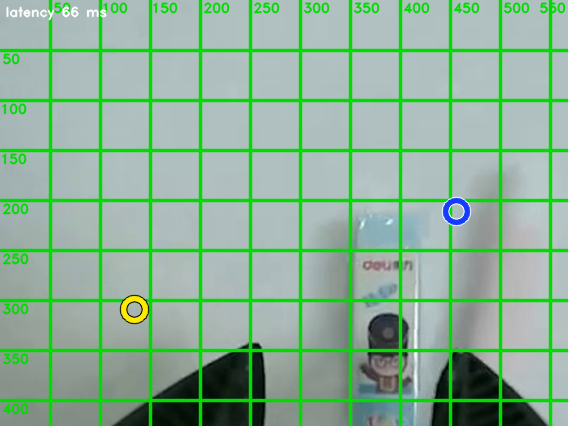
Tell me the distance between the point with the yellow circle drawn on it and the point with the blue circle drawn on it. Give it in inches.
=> Around 3.6 inches, point to point.
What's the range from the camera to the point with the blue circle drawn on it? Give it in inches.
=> Its depth is about 6.6 inches.
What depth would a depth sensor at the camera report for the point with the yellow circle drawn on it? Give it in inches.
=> The point with the yellow circle drawn on it sits about 6.9 inches away.
